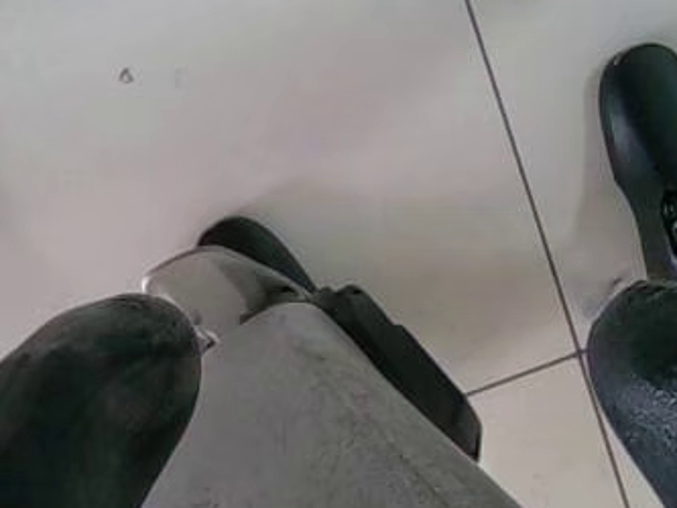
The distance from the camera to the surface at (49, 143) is 62 cm.
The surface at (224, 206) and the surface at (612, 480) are 39 cm apart.
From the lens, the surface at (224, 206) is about 63 cm away.
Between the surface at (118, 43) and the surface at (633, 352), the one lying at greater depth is the surface at (118, 43).
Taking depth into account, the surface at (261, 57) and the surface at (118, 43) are 10 cm apart.
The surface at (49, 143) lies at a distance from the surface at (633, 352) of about 59 cm.
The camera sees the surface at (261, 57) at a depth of 62 cm.
